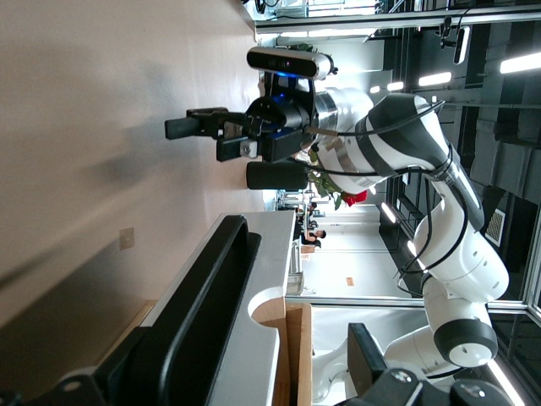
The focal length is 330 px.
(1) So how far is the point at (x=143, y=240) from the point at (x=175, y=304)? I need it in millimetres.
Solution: 283 millimeters
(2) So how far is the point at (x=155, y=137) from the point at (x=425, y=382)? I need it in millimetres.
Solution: 429 millimeters
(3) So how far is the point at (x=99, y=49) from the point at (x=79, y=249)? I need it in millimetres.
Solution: 199 millimeters
